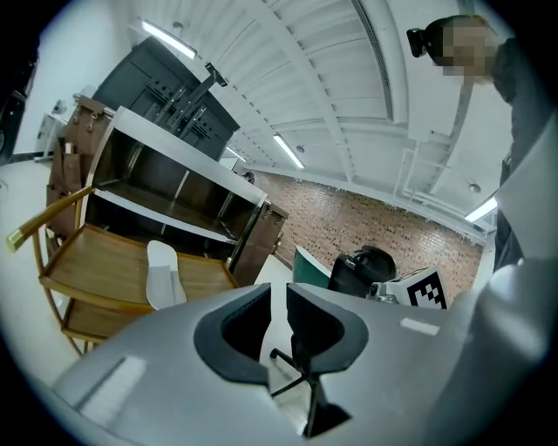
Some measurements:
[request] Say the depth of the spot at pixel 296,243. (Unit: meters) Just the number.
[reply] 3.660
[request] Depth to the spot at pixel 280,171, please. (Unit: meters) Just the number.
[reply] 4.959
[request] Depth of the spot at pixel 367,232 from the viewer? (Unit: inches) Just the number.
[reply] 109.4
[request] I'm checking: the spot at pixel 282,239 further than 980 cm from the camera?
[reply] no
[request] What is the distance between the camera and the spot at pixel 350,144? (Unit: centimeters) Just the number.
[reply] 235.3
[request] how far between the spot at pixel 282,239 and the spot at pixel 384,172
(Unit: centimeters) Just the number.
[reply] 322.0
